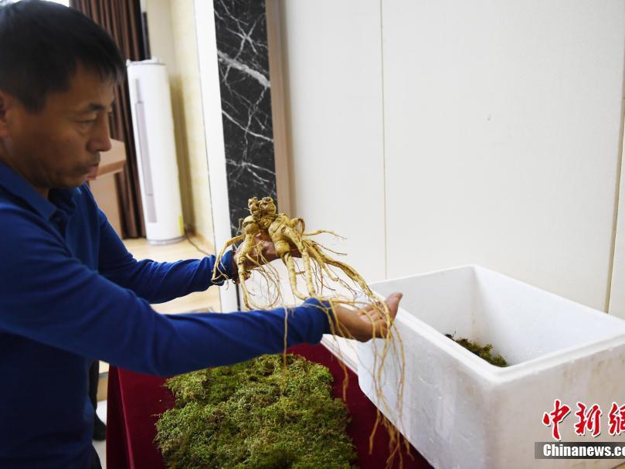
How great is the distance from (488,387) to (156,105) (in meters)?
5.02

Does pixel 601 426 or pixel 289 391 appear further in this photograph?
pixel 289 391

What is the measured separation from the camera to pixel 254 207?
1205mm

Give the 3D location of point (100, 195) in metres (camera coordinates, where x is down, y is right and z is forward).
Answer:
(-0.43, -2.30, 5.01)

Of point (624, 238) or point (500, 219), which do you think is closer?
point (624, 238)

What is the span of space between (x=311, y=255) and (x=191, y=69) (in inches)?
169

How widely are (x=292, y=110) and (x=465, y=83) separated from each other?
58.0 inches

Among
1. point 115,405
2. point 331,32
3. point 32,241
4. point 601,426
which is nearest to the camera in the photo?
point 32,241

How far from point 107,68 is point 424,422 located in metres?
0.88

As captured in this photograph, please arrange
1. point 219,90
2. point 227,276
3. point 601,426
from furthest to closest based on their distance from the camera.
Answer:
point 219,90 → point 227,276 → point 601,426

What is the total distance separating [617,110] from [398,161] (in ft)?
2.63

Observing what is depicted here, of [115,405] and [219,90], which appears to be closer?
[115,405]

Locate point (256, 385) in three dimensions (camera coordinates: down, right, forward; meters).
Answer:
(0.42, -0.15, 1.26)

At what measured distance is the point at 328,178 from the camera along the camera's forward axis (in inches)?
90.6

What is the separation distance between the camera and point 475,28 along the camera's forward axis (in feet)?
4.20

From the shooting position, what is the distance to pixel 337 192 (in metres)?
2.23

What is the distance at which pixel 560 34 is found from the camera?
3.43 ft

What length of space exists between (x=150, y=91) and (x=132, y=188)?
1304 mm

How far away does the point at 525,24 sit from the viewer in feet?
3.71

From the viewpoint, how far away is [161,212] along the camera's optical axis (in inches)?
204

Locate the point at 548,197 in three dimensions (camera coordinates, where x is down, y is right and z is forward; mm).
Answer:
(-92, 585, 1134)

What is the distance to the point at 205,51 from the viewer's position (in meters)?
2.82

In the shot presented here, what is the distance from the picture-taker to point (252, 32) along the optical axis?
2529 millimetres
